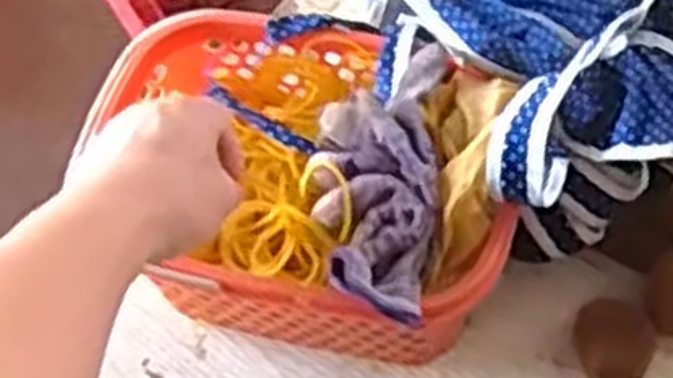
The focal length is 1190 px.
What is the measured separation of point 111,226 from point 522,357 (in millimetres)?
319

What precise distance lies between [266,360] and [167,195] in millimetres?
233

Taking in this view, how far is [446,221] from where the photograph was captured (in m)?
0.620

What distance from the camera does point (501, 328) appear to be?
737 millimetres

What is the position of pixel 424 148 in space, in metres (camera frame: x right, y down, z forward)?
(0.047, -0.022, 0.631)

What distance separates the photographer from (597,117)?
2.172ft

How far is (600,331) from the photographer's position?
684 millimetres

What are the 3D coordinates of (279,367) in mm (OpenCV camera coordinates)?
(-34, 109, 734)

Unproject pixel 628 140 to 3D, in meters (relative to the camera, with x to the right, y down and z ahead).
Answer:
(0.162, -0.027, 0.650)

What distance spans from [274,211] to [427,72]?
117mm

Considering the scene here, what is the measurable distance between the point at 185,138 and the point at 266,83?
0.186 meters

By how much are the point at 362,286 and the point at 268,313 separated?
11.7 cm

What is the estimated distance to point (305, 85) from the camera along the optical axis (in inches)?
29.24

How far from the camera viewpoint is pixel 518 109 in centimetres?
61.0

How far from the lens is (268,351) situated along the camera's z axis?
742 millimetres

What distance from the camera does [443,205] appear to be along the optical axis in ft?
2.031

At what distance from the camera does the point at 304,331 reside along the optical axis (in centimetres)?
69.5

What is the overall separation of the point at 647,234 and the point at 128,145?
332 mm
